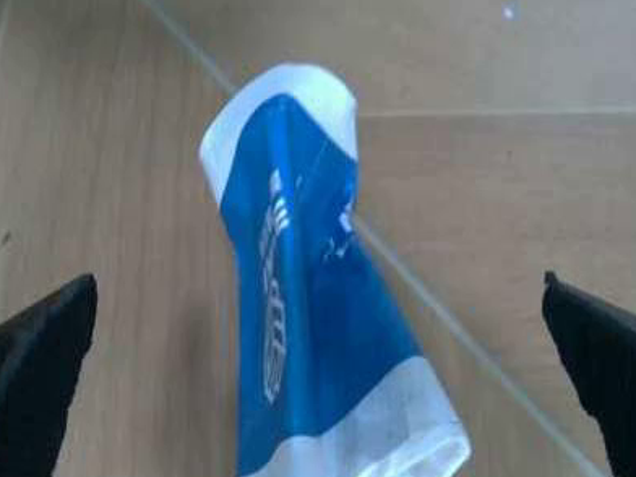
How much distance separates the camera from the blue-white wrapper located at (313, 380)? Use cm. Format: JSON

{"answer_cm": 15.4}

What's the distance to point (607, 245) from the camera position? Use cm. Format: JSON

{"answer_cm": 22.5}

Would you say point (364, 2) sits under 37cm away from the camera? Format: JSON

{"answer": true}

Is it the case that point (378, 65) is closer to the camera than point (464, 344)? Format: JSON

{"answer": false}

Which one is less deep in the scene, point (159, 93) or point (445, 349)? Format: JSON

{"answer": "point (445, 349)"}

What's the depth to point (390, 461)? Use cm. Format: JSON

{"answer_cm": 14.9}

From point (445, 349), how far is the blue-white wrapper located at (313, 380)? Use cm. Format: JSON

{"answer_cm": 7.4}

